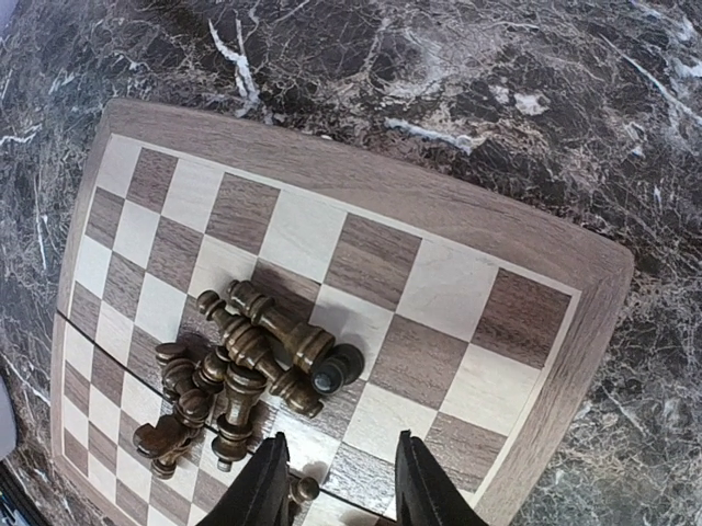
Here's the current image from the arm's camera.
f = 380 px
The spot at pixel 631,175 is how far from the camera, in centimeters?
~13.2 centimeters
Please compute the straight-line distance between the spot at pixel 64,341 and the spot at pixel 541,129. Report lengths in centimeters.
~30.1 centimeters
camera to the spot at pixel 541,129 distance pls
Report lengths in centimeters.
~14.5 centimeters
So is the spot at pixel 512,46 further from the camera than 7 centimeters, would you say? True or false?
True
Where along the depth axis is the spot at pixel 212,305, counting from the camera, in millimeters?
~149 millimeters
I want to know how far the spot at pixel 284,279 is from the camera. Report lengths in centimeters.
~15.3 centimeters
